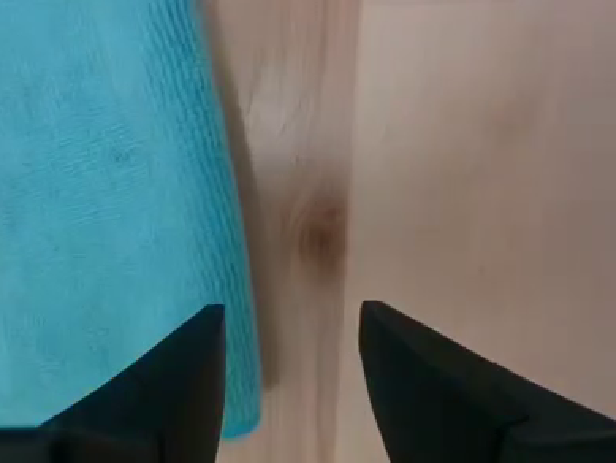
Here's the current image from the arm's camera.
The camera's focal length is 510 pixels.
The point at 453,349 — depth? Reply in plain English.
From where the picture was taken, the point at 453,349 is about 8.4 centimetres away.
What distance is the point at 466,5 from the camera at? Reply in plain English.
Measured from the camera, the point at 466,5 is 13.0 centimetres away.
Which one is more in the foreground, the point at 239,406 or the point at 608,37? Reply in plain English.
When the point at 239,406 and the point at 608,37 are compared by distance to the camera, the closer is the point at 608,37.
